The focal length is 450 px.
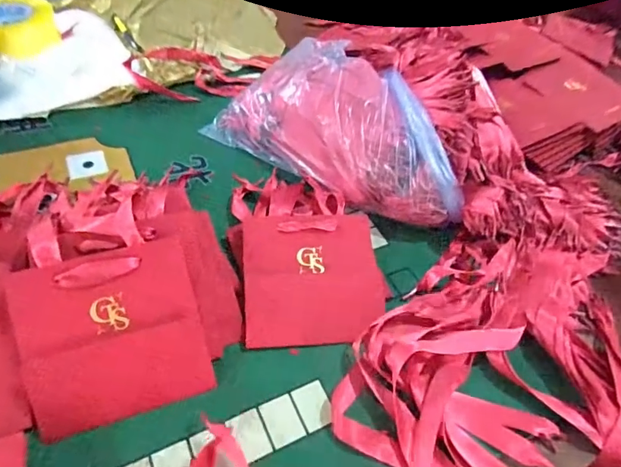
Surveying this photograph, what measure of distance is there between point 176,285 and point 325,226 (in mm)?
173

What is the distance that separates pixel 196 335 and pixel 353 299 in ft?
0.517

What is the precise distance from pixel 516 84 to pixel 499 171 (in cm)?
24.9

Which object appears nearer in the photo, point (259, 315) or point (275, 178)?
point (259, 315)

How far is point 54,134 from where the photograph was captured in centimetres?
59.8

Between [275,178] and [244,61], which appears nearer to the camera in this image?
[275,178]

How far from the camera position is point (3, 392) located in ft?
1.187

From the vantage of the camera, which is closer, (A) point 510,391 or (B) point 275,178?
(A) point 510,391

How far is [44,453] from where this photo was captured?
1.170 ft

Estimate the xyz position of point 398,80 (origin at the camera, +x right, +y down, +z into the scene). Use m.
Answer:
(0.112, -0.195, 0.571)

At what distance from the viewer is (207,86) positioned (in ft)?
2.246

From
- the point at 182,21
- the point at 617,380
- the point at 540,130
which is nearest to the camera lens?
the point at 617,380

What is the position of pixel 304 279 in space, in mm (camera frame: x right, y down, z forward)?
(-6, 47, 465)

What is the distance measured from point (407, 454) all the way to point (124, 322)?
26.1cm

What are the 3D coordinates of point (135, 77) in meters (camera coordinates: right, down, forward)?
(-0.253, -0.225, 0.646)

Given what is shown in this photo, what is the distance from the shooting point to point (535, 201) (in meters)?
0.566

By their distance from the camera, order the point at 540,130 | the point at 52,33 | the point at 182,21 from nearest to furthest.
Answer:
1. the point at 540,130
2. the point at 52,33
3. the point at 182,21

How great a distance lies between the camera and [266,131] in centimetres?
59.0

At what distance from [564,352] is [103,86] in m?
0.655

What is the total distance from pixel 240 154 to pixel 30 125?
277mm

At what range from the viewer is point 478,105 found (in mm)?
526

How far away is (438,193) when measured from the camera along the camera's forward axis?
1.646ft

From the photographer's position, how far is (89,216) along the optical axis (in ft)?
1.331
